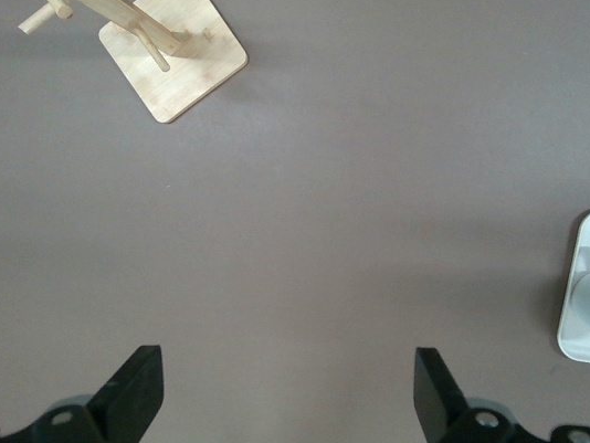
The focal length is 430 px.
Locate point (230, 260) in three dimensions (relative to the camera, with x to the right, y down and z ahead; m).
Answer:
(-0.095, 0.057, 0.644)

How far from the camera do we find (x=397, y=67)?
580 mm

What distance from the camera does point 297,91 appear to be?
1.969 ft

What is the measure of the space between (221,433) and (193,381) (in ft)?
0.308

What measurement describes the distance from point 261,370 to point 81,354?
0.946 ft

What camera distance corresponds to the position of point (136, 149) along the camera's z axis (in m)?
0.639

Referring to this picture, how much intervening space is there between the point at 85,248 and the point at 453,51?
2.004ft

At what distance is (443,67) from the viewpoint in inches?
22.52

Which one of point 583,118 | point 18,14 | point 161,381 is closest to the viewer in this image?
point 161,381

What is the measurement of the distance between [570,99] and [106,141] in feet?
2.171

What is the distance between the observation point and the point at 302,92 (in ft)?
1.967

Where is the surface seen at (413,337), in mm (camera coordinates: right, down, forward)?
(175, 170, 626)

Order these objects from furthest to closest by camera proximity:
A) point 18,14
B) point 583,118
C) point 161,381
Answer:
point 18,14
point 583,118
point 161,381

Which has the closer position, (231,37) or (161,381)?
(161,381)

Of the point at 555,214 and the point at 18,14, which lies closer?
the point at 555,214

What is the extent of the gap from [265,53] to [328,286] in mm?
346

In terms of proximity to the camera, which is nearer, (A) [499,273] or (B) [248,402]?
(A) [499,273]

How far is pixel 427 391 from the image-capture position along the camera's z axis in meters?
0.133

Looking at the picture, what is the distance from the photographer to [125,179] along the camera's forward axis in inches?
25.48

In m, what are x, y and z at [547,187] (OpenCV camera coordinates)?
(0.352, -0.048, 0.576)

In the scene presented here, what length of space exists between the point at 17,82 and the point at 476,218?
70.4cm

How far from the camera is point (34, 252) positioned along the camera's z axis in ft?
2.230

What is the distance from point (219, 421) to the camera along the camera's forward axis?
680 millimetres
